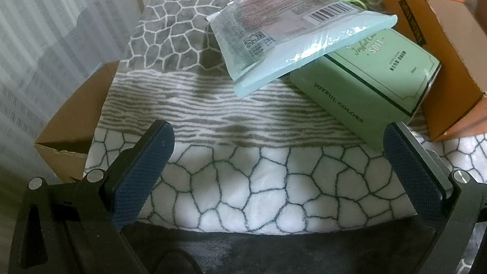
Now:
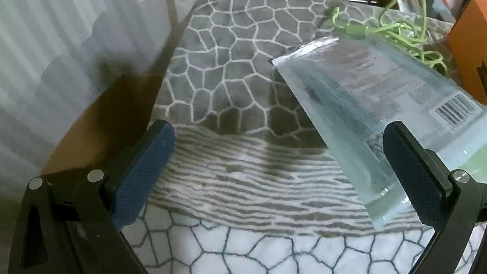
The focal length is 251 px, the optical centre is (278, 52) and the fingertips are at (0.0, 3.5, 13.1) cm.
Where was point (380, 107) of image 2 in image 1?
[264, 21]
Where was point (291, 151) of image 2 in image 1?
[216, 79]
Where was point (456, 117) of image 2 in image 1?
[327, 16]
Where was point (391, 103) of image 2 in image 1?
[274, 17]
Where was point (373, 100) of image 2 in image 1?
[261, 19]
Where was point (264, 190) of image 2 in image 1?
[192, 109]
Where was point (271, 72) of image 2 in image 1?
[206, 26]
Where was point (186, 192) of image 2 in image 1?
[135, 116]
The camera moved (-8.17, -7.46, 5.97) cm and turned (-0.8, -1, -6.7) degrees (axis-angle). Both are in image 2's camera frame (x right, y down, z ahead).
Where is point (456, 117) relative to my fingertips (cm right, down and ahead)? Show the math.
Match in image 1: (327, 16)
Lens distortion: too large to triangulate
Depth by eye ≈ 14.4 cm
Right of the camera ≈ 13.0 cm
Down from the camera ≈ 4.8 cm
From the fingertips = (right, down, depth) - fingertips = (13.0, 4.8, 14.4) - (0.0, 3.5, 13.1) = (13.0, 1.3, 1.3) cm
Would the fingertips close on that exact spot? no
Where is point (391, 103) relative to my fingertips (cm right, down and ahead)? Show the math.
Match in image 1: (274, 17)
Lens distortion: too large to triangulate
Depth by eye ≈ 17.5 cm
Right of the camera ≈ 8.6 cm
Down from the camera ≈ 3.9 cm
From the fingertips = (right, down, depth) - fingertips = (8.6, 3.9, 17.5) - (0.0, 3.5, 13.1) = (8.6, 0.4, 4.4) cm
Would the fingertips close on that exact spot? no
